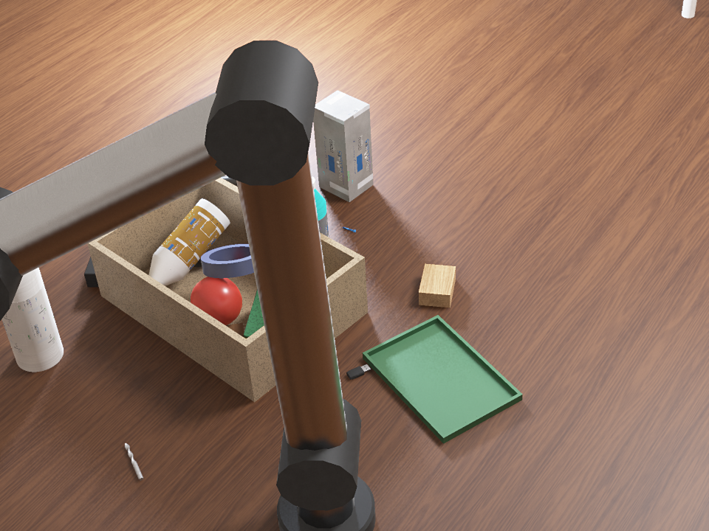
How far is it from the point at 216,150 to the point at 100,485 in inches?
28.59

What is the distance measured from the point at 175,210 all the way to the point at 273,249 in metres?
0.814

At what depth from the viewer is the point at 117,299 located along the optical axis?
1927mm

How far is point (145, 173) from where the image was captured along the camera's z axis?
3.682 feet

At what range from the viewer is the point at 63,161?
227.7cm

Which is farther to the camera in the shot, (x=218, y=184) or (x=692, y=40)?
(x=692, y=40)

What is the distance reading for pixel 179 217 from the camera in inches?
79.39

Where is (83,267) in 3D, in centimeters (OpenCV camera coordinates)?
(-47.8, 0.3, 202.8)

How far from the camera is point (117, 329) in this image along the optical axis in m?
1.904

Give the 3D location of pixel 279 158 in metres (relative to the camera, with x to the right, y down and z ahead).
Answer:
(-0.073, -0.105, 1.121)

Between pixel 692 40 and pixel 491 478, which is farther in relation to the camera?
pixel 692 40

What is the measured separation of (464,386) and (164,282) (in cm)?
53.2

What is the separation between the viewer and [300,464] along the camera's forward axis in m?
1.427

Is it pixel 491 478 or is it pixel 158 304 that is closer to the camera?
pixel 491 478

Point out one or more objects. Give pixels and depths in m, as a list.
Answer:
- bottle (187,243): 1.918 m
- plug (357,372): 1.791 m

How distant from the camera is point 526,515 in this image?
158.1cm

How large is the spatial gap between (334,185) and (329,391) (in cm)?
81.0

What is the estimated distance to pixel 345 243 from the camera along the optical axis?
2043mm
